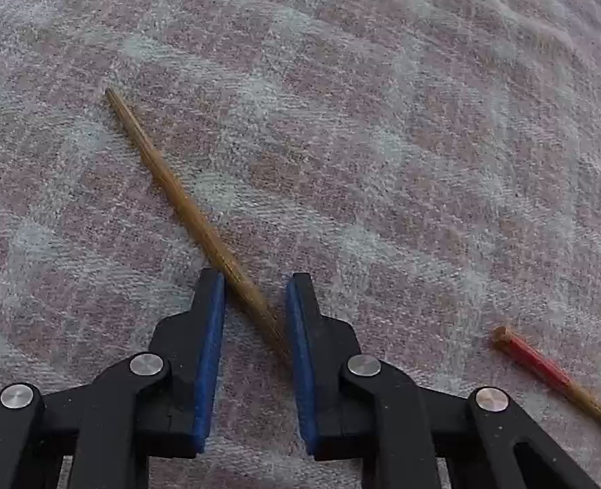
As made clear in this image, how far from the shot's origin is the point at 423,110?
0.158 m

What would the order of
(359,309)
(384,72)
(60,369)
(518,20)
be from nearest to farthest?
(60,369) → (359,309) → (384,72) → (518,20)

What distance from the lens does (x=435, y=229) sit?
14.9 centimetres

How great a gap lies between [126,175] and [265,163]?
46 millimetres

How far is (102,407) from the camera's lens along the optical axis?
6.9 cm

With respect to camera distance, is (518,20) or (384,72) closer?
(384,72)

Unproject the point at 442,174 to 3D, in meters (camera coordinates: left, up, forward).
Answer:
(-0.055, 0.025, 0.154)

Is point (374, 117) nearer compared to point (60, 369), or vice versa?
point (60, 369)

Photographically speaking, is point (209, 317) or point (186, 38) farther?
point (186, 38)

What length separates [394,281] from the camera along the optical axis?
0.464ft

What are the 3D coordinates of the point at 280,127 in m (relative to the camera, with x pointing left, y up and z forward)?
(0.007, 0.040, 0.142)

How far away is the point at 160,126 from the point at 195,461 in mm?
110

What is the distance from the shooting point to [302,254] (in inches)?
5.34

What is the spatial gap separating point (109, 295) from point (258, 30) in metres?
0.112

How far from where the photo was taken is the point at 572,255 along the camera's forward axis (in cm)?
16.5

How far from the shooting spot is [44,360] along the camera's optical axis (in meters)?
0.110

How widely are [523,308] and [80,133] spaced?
17.8 cm

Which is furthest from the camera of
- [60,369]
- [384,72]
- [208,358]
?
[384,72]

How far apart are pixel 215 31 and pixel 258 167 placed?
5.8 cm

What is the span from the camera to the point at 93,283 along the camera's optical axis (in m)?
0.118

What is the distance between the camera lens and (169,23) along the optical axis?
0.458 feet

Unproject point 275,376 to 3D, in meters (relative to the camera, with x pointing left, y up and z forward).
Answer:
(0.007, -0.041, 0.127)

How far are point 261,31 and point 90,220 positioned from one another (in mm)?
96
